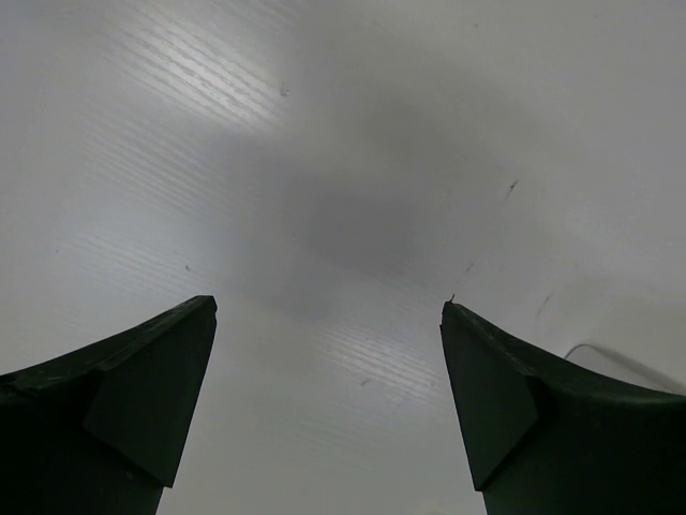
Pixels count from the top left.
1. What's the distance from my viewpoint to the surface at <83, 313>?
approximately 25.2cm
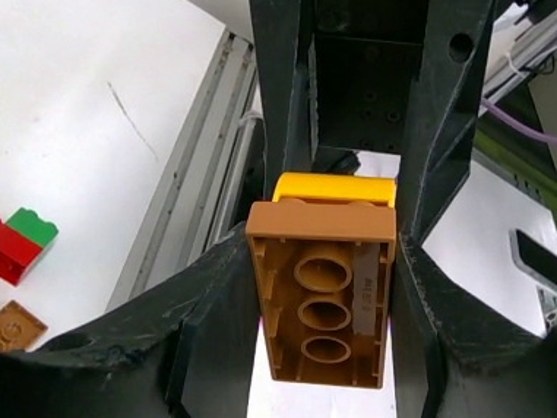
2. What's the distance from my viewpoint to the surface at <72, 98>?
approximately 56.3cm
